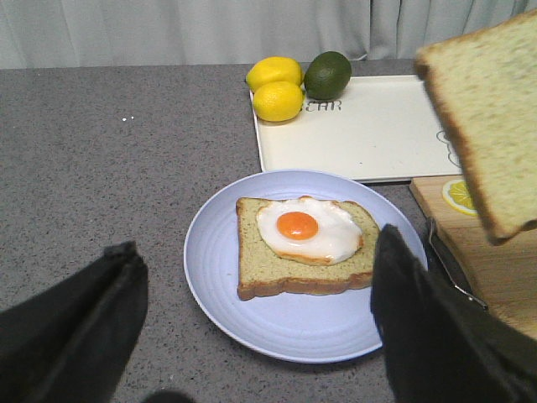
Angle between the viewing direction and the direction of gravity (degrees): 47
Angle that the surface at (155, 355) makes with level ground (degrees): 0
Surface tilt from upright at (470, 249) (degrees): 88
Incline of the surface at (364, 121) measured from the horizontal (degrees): 0
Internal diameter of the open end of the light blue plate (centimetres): 21.1
